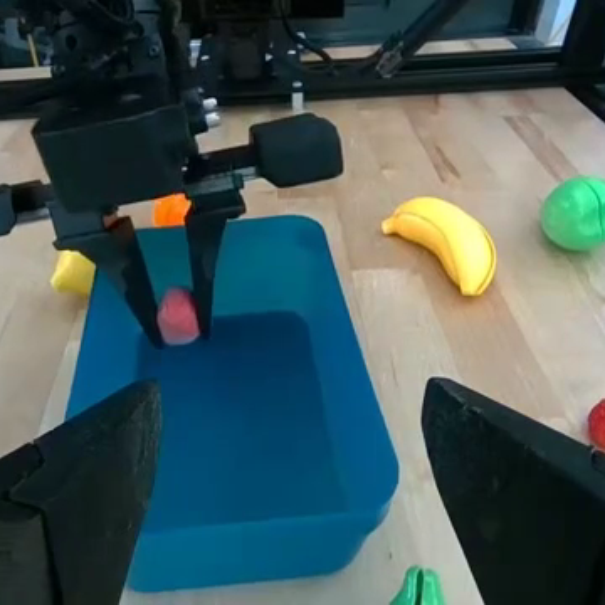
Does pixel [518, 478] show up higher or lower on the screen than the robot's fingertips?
Lower.
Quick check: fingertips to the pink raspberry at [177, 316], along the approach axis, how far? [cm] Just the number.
17.0
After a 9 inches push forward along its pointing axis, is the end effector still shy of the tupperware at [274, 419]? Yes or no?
No.
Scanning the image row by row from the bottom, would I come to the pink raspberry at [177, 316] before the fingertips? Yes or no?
No.
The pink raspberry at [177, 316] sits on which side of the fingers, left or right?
left
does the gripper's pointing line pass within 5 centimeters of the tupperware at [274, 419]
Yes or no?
No.
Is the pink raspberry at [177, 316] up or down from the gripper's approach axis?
down
